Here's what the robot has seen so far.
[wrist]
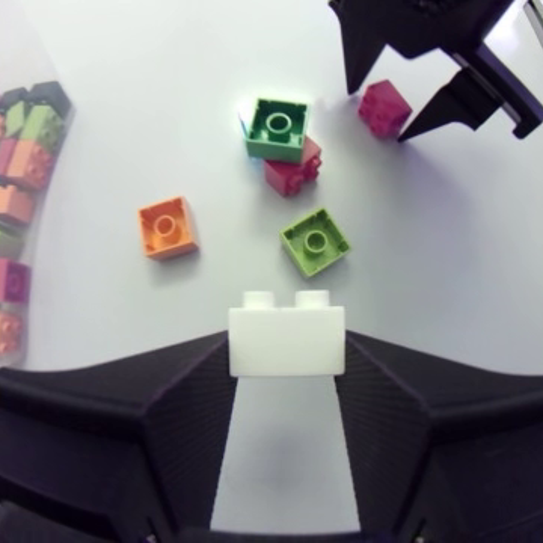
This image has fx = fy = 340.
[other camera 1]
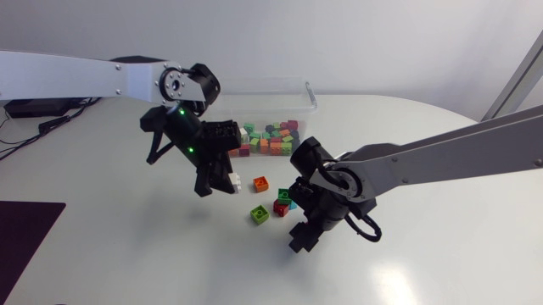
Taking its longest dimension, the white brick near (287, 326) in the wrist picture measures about 3.3 cm.
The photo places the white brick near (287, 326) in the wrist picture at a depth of 9.5 cm.
